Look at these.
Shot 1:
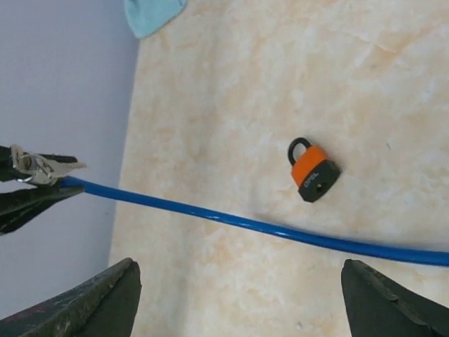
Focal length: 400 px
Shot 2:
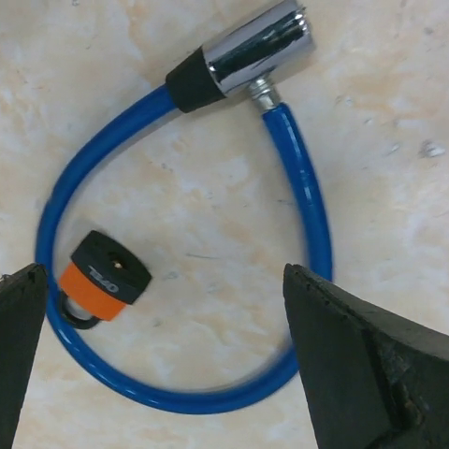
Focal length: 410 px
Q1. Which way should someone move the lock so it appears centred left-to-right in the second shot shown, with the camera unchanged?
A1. Right.

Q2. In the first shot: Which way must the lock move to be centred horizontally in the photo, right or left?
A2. Left.

